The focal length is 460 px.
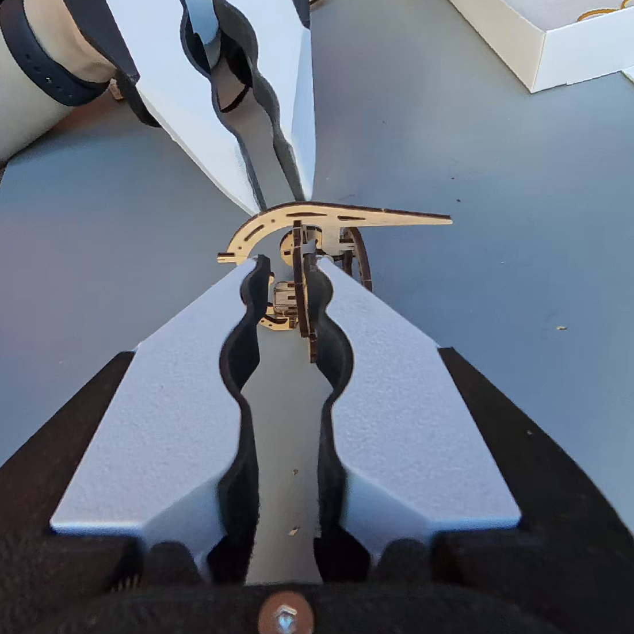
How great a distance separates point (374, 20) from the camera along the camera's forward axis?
0.326 metres

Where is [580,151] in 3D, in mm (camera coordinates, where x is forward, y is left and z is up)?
(228, -126, 81)

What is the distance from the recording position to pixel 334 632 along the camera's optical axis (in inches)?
2.01

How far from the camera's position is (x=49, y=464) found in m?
0.071

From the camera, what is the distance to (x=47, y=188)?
28.5cm

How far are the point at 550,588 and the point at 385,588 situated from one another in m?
0.021

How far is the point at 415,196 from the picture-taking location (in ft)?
0.754

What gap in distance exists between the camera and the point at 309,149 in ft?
0.548

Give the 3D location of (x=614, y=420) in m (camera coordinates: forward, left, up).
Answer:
(0.161, -0.098, -0.033)

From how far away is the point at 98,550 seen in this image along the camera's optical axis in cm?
6.1

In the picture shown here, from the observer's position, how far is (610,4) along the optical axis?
28.6 cm

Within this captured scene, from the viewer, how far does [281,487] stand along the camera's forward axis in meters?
0.166

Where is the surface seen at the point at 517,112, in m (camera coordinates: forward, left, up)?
(0.249, -0.106, 0.110)
